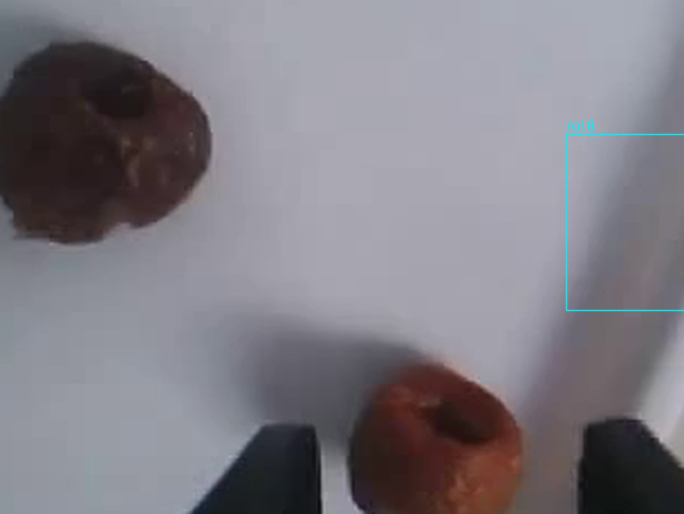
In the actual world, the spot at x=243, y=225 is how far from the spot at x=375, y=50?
Approx. 1.3 inches.

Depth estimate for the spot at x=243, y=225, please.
Approx. 6.5 inches.

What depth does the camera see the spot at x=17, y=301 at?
Approx. 6.6 inches.

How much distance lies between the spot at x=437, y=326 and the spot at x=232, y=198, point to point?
Approx. 1.4 inches.

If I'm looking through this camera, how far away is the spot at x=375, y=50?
Approx. 6.1 inches.

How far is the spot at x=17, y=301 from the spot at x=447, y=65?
Approx. 2.8 inches.

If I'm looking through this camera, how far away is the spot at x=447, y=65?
Approx. 6.2 inches.

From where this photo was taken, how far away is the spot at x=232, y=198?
Approx. 6.4 inches.

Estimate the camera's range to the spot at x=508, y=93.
Approx. 6.2 inches.

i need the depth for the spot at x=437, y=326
Approx. 6.7 inches.

